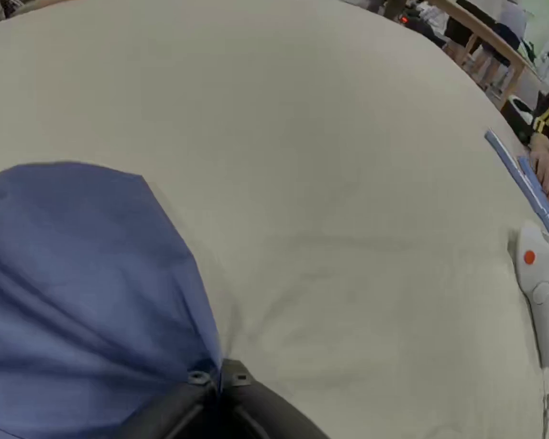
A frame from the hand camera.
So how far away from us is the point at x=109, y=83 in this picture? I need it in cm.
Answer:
19.2 cm.
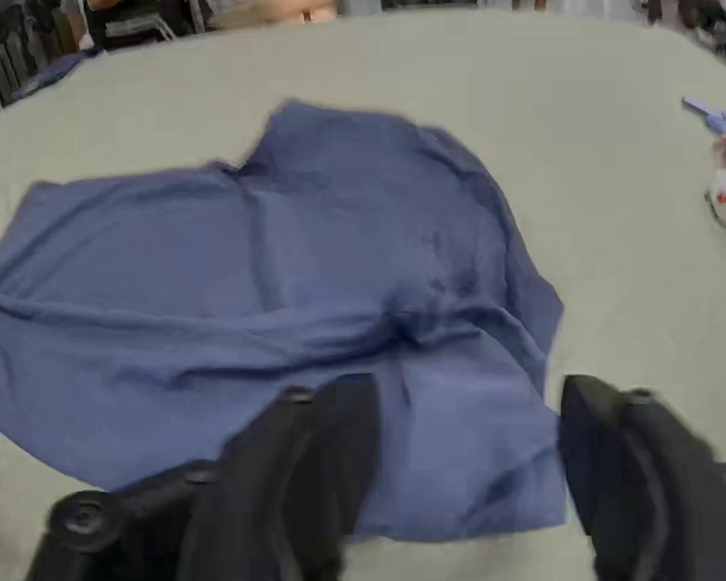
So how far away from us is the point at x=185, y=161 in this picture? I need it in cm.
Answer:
42.6 cm.
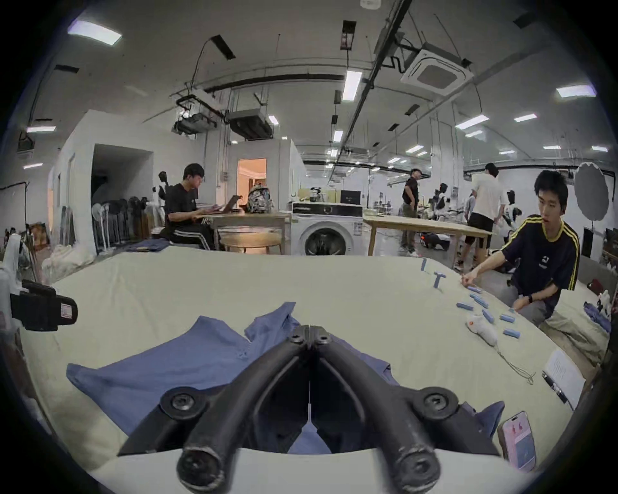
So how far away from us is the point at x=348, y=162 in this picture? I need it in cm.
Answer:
778.8 cm.
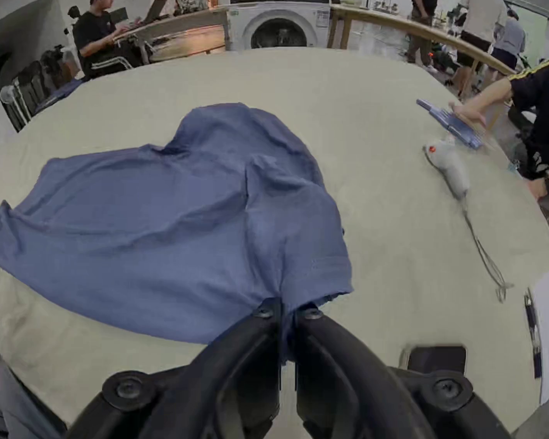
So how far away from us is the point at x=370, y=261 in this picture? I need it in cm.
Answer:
23.2 cm.
